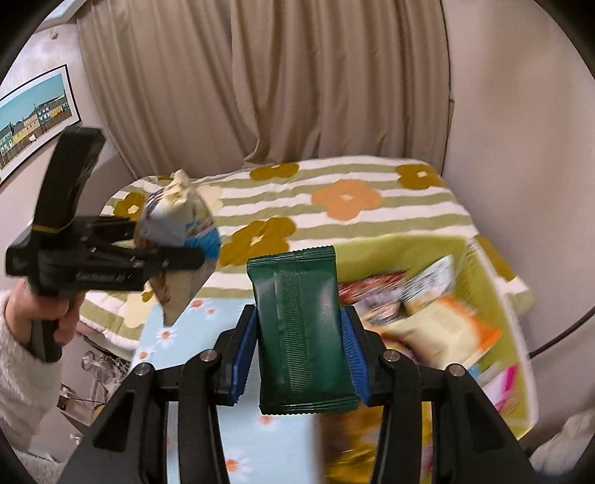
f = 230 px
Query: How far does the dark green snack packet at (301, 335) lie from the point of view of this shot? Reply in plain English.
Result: From the viewpoint of this photo, the dark green snack packet at (301, 335) is 11.7 cm away.
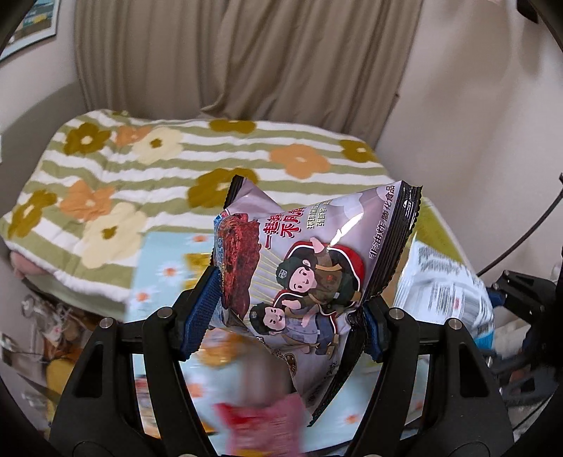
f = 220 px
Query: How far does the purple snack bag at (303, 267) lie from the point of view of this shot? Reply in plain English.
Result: From the viewpoint of this photo, the purple snack bag at (303, 267) is 8.0 cm away.
